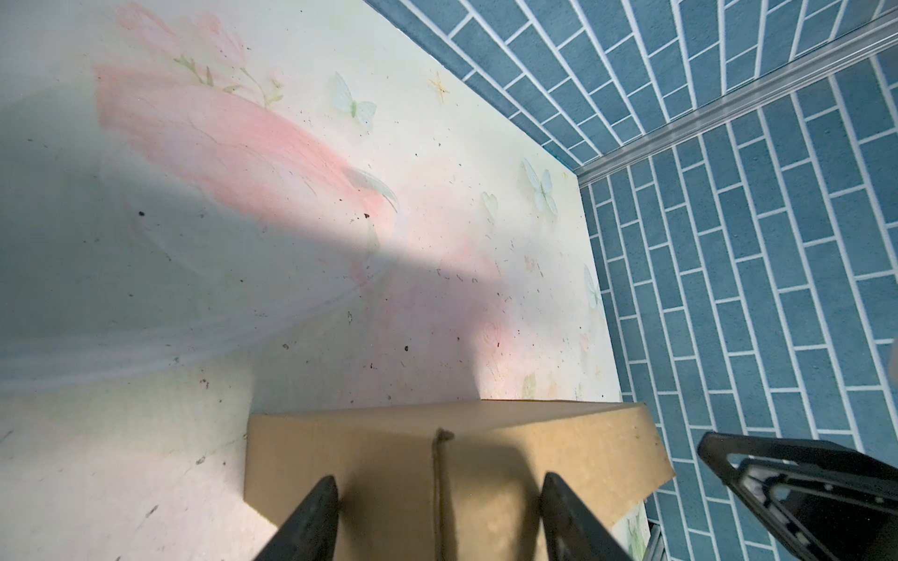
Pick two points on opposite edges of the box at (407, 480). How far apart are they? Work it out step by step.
Physical span ≈ 23.3 cm
Opposite edges: (245, 480), (667, 480)
Span in pixels = 667 − 245 = 422 px
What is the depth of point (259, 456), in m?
0.151
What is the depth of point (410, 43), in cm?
34.5
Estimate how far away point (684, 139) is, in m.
0.632
